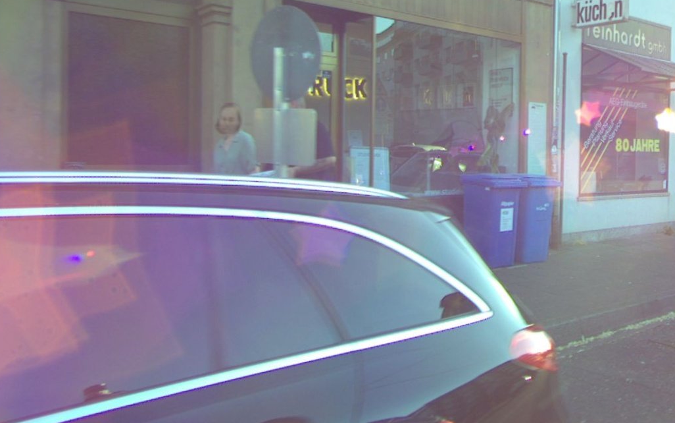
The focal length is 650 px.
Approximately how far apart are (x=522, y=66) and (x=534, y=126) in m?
0.83

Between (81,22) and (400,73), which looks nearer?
(81,22)

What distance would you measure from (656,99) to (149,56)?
852 cm

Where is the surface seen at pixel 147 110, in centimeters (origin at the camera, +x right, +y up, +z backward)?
(-175, 92, -625)

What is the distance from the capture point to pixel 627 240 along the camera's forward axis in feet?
31.7

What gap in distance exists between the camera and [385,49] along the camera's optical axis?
11427 mm

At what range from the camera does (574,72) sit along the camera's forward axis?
30.5 feet

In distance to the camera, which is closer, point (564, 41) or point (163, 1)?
point (163, 1)

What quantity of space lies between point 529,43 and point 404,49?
313 cm

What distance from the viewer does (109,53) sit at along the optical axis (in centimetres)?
597

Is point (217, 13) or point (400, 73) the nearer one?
point (217, 13)

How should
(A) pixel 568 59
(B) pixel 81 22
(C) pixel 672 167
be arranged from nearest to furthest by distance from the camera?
1. (B) pixel 81 22
2. (A) pixel 568 59
3. (C) pixel 672 167

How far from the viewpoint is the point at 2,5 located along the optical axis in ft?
17.0

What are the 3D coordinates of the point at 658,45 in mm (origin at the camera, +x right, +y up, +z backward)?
(5495, 2710, -10504)

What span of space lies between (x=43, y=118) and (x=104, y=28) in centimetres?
103

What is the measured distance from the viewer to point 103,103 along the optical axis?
603 centimetres

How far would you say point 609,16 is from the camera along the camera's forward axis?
868 cm

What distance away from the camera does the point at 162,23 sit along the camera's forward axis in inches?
244

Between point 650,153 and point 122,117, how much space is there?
9284 mm

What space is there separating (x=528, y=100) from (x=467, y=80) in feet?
5.22

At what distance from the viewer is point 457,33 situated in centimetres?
866

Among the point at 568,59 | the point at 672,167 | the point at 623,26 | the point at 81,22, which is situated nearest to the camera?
the point at 81,22

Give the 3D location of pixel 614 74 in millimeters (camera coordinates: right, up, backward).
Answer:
(4950, 2346, -11090)
